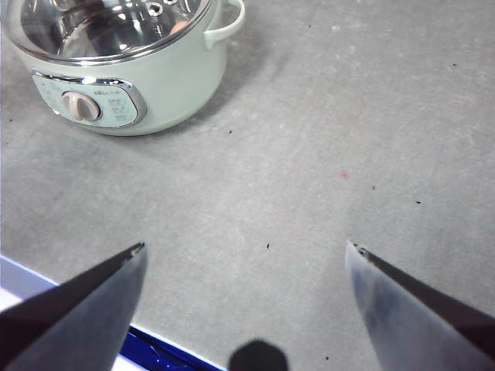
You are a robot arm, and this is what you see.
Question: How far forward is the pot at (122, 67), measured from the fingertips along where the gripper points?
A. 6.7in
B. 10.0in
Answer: B. 10.0in

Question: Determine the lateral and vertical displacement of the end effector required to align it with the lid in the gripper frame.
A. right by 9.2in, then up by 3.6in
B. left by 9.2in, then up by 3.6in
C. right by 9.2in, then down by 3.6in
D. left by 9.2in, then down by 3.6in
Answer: B. left by 9.2in, then up by 3.6in

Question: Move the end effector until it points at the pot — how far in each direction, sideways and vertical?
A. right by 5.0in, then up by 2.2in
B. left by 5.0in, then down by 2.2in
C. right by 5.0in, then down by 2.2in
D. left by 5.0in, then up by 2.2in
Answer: D. left by 5.0in, then up by 2.2in

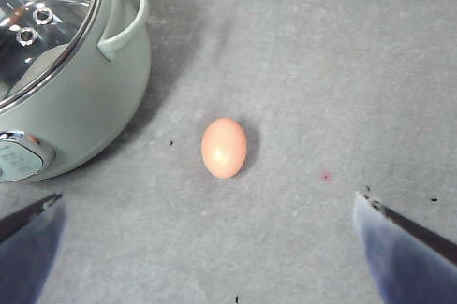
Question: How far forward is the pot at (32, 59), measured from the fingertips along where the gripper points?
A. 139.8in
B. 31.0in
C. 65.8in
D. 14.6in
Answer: D. 14.6in

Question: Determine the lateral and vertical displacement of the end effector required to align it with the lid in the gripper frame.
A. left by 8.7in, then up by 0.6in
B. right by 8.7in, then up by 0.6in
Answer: A. left by 8.7in, then up by 0.6in

